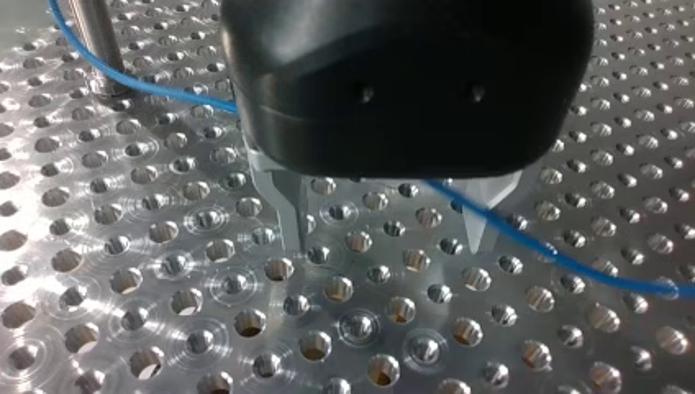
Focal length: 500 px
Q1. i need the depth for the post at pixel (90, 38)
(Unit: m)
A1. It's roughly 0.187 metres from the lens.

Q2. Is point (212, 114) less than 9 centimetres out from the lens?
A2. No.

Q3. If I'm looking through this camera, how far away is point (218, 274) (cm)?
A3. Somewhere near 15.4 centimetres.

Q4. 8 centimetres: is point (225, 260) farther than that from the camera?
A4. Yes.

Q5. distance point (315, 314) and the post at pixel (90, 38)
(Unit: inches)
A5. Roughly 5.3 inches.

